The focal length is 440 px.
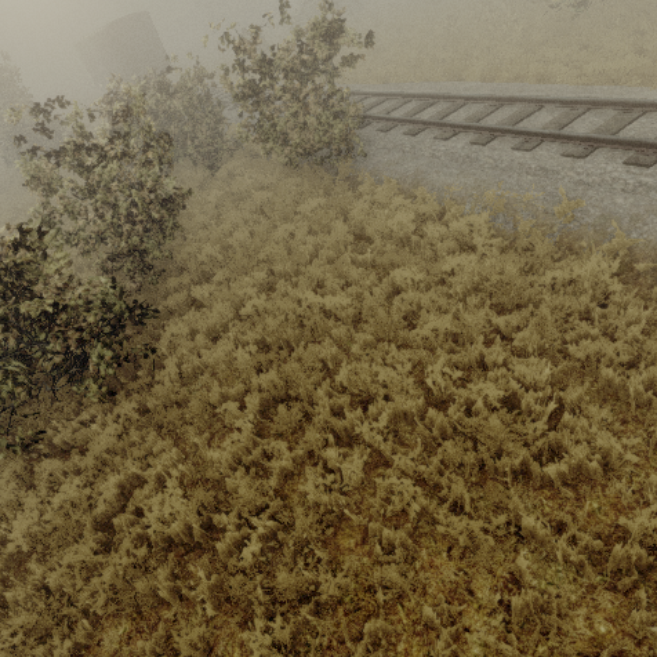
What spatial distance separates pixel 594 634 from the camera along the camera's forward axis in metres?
4.18

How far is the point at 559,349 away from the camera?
627 centimetres

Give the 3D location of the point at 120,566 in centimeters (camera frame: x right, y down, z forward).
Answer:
(-230, 259, 492)

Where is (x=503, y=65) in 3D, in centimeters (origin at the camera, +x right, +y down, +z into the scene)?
(578, -882, 1460)

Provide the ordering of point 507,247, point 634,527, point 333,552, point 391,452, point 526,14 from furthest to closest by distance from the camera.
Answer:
point 526,14, point 507,247, point 391,452, point 333,552, point 634,527

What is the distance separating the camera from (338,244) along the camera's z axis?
8.99 metres

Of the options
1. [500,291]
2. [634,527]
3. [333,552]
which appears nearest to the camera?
[634,527]

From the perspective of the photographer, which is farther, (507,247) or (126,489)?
(507,247)

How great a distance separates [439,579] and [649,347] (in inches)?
140

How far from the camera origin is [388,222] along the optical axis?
8.68m

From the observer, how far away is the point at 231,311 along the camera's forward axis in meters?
8.30

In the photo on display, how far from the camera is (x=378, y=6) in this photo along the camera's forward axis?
1172 inches

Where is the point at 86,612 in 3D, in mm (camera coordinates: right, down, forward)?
(-2782, 3211, 5115)

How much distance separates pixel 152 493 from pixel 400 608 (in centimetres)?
335

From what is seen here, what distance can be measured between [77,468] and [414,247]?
23.1 ft

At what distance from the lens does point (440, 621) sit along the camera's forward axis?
4463 mm

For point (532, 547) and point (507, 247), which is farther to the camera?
point (507, 247)

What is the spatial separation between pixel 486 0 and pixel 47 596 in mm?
26263

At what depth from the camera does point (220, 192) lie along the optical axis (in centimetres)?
1280

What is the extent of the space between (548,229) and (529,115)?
13.6 ft

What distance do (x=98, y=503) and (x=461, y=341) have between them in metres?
5.48

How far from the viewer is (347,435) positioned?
603 centimetres

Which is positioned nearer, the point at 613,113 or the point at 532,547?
the point at 532,547
